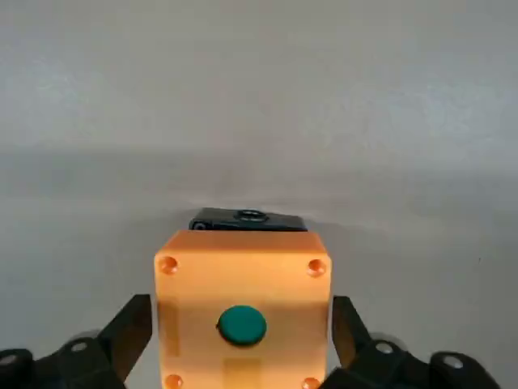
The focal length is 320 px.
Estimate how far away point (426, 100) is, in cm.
19.9
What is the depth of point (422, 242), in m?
0.21
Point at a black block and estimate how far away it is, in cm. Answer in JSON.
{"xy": [249, 220], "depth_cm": 19.0}
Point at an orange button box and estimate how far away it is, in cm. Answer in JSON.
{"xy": [243, 279], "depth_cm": 13.5}
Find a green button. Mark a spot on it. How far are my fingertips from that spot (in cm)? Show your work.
Where the fingertips would meet: pixel (243, 301), depth ≈ 15.6 cm
Green button: pixel (241, 324), depth ≈ 13.7 cm
Ahead = object depth - fingertip depth = 13.7 - 15.6 = -1.9 cm
Right of the fingertips ≈ 0.0 cm
Down from the fingertips ≈ 0.4 cm
Total distance = sqrt(ahead^2 + right^2 + down^2) = sqrt((-1.9)^2 + 0.0^2 + 0.4^2) = 1.9 cm
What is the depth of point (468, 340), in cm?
22.7
